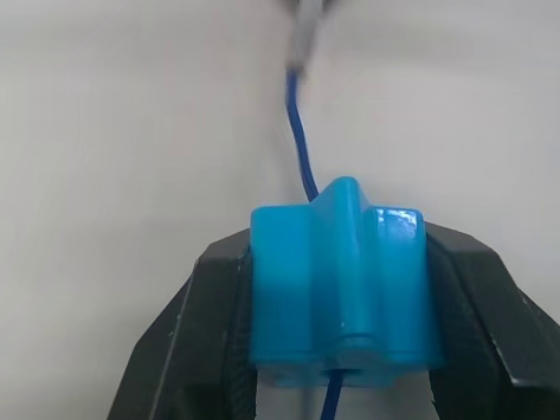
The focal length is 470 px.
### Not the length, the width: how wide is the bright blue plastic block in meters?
0.029 metres

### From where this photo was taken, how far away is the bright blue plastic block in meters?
0.070 metres

